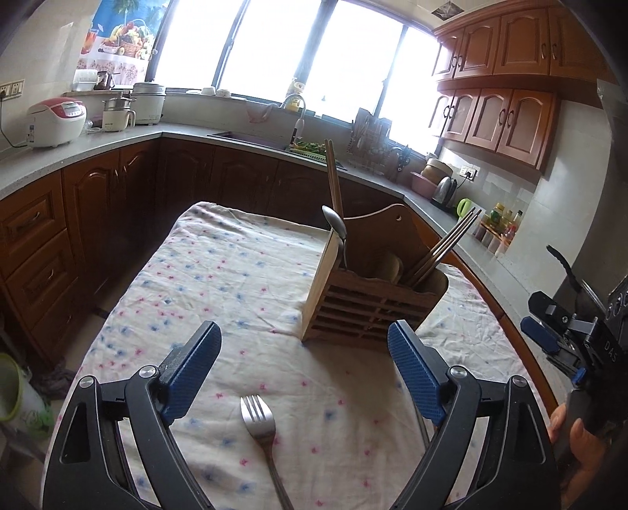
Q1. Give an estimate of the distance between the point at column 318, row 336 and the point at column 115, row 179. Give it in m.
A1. Estimated: 1.109 meters.

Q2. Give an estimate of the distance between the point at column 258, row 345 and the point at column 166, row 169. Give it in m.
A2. Estimated: 1.306 meters.

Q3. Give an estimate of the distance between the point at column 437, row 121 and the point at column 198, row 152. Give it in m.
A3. Estimated: 1.657 meters.

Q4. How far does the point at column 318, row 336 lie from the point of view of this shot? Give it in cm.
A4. The point at column 318, row 336 sits about 29.0 centimeters away.

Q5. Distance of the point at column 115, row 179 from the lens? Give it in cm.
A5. Maybe 81.3 centimeters.

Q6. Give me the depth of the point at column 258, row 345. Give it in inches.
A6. I'd say 10.6 inches.

